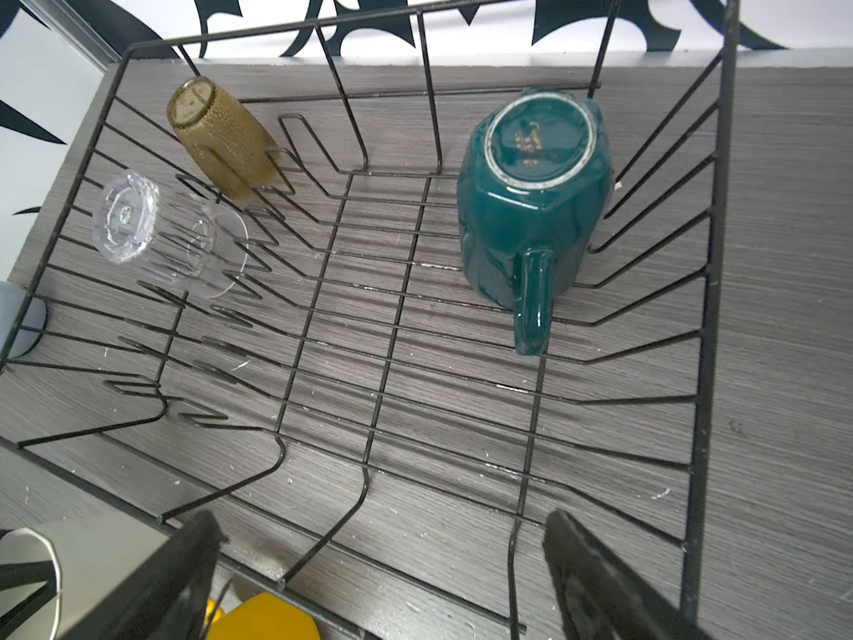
Q1. What gripper opening do I need for the amber tumbler (cm)? Format: JSON
A1. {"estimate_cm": 6.4}

Q2. What distance separates the amber tumbler from the camera (cm)? Format: JSON
A2. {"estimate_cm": 31.0}

Q3. Depth to the dark-green mug, please. (in cm) Format: JSON
A3. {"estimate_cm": 15.9}

